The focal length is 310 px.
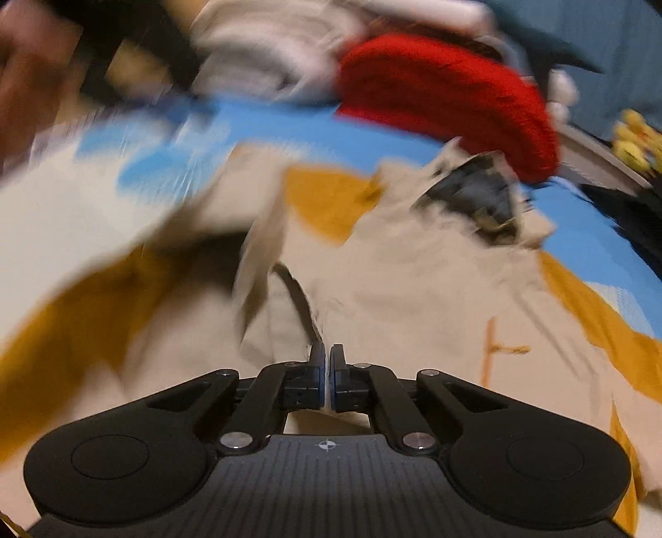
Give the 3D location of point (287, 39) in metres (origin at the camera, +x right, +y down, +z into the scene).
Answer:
(-0.118, -0.668, 0.675)

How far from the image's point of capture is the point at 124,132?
591 millimetres

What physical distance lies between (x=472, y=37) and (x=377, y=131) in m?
0.378

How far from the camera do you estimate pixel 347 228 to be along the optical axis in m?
0.360

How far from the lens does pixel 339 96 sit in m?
0.769

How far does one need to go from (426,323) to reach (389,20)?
2.676ft

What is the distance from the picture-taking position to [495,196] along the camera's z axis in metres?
0.397

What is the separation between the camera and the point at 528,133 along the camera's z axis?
20.85 inches

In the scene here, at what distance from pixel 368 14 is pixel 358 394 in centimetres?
93.5

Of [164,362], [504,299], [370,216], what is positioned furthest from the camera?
[370,216]

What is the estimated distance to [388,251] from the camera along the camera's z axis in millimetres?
336

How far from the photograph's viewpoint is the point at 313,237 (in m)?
0.339

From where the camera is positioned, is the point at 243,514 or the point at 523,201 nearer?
the point at 243,514

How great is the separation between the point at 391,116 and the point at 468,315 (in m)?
0.610

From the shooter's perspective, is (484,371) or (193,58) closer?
(193,58)

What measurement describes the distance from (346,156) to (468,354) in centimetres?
43.5

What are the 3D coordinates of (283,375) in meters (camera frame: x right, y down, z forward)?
(-0.015, 0.030, 0.093)

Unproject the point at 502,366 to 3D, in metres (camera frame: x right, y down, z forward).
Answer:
(0.162, 0.083, 0.251)

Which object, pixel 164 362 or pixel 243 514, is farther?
pixel 164 362

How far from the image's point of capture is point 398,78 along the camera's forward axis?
0.612 m

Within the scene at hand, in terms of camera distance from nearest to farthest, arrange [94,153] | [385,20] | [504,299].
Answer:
[504,299]
[94,153]
[385,20]

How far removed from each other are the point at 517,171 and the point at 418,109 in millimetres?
282

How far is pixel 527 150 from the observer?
0.560 m
